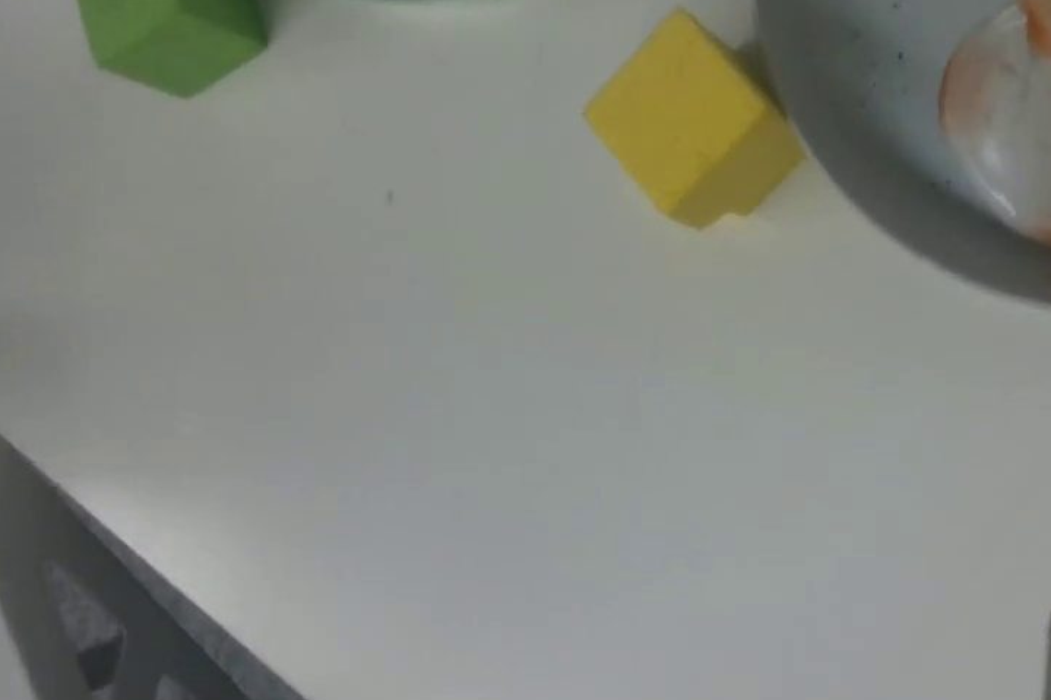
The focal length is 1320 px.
(1) depth of the yellow cube @ (684, 119)
Roughly is fine.
Solution: approx. 31 centimeters
(2) What's the actual width across the yellow cube @ (684, 119)? Roughly is fine.
Solution: approx. 5 centimeters
